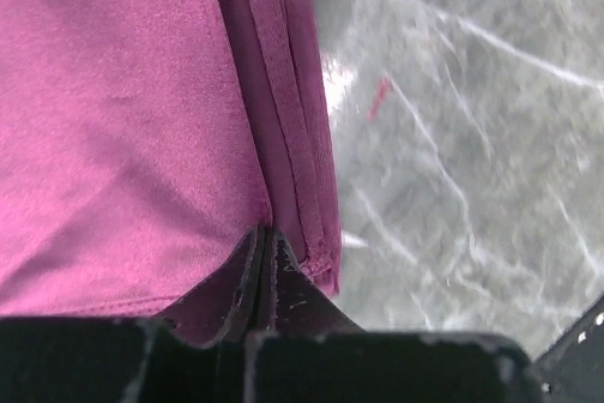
1. What advance is still needed to bring the fingertips level with the cloth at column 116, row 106? No need to be exact.
1 inch.
2. Give me the side offset to the cloth, measured from the fingertips. No need to be exact.
2 inches to the left.
